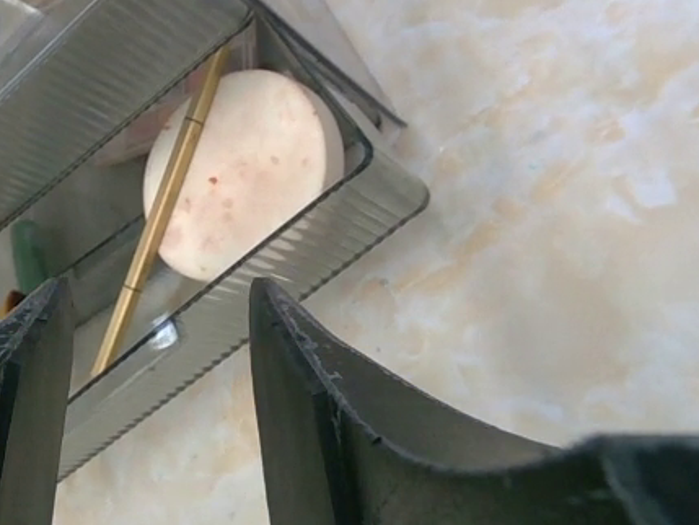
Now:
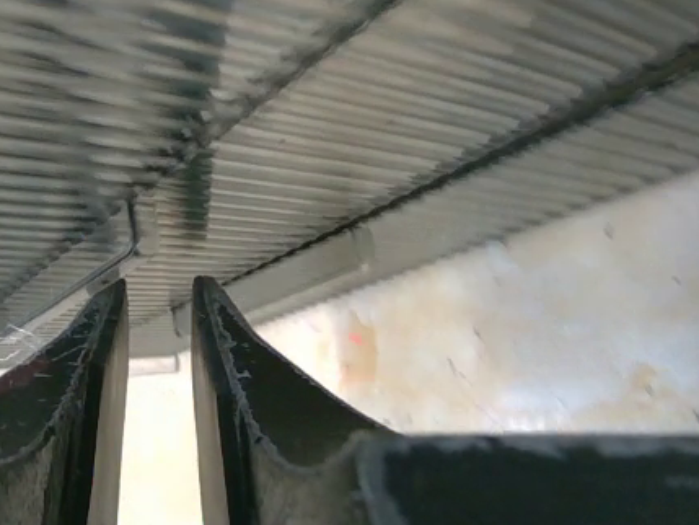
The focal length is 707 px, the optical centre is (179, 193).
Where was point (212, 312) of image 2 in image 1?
on the gripper
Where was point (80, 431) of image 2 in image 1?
on the gripper
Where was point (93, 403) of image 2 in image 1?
on the gripper
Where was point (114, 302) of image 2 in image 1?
on the gripper
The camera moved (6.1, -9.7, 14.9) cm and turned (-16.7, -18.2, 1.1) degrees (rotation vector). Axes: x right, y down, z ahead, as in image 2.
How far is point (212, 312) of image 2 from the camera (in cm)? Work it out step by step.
Match in image 1: it moves with the camera, so can't triangulate
Estimated depth ~ 11.8 cm
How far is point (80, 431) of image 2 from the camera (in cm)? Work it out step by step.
Match in image 1: it moves with the camera, so can't triangulate
Estimated depth ~ 7.4 cm
